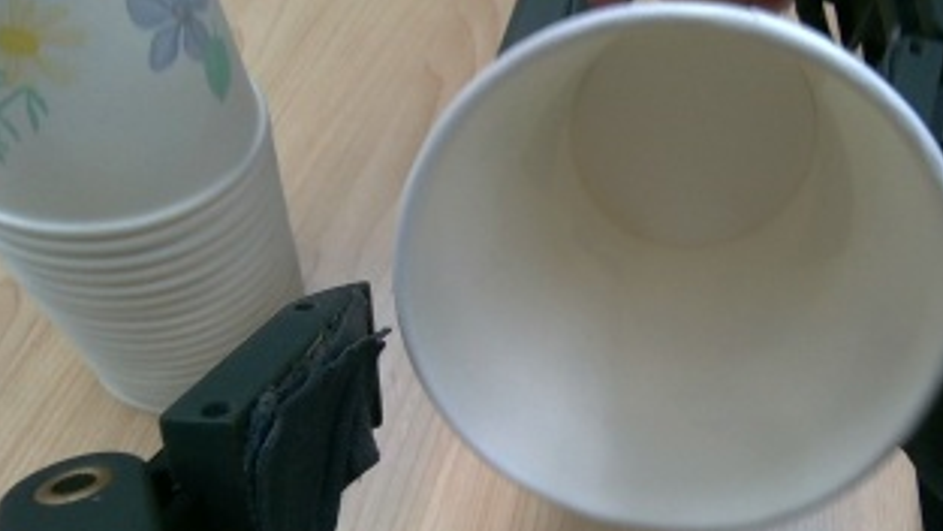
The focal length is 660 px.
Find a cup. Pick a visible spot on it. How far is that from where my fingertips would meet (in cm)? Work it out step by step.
Where the fingertips would meet: pixel (625, 354), depth ~ 11.4 cm
Cup: pixel (685, 279), depth ~ 13.5 cm
Ahead = object depth - fingertip depth = 13.5 - 11.4 = 2.1 cm
Right of the fingertips ~ 1.4 cm
Down from the fingertips ~ -1.4 cm
Straight-line distance = sqrt(ahead**2 + right**2 + down**2) = sqrt(2.1**2 + 1.4**2 + (-1.4)**2) = 2.9 cm
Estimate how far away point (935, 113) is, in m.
0.100
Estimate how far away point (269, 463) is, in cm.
7.1
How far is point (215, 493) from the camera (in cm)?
6.9
